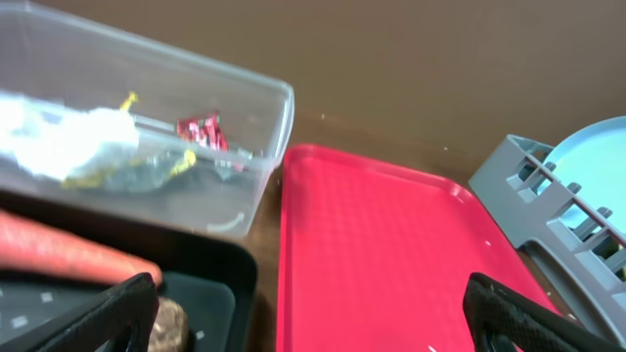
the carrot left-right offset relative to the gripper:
17.7 centimetres to the left
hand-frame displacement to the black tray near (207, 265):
8.2 centimetres to the left, then 9.9 centimetres down, then 12.1 centimetres forward
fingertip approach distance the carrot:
9.2 centimetres
